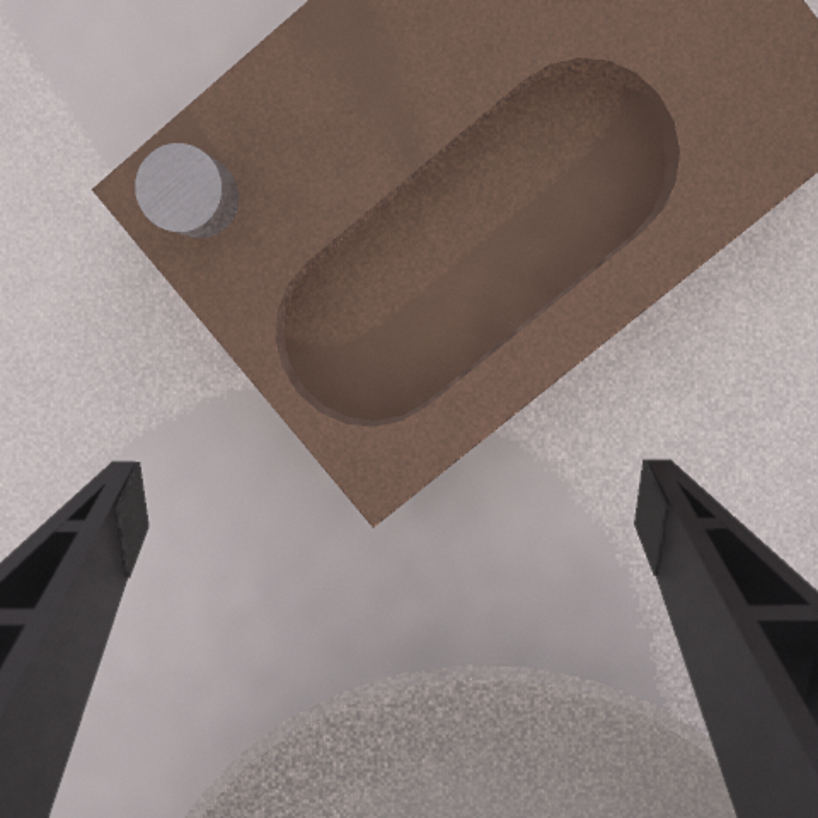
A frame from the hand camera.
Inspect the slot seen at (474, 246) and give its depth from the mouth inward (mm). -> 12
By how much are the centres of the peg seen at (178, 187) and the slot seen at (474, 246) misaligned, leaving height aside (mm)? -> 60
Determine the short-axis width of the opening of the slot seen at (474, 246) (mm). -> 40
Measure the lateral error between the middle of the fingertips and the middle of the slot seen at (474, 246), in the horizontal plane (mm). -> 47
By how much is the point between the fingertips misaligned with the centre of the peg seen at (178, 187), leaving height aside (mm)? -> 69
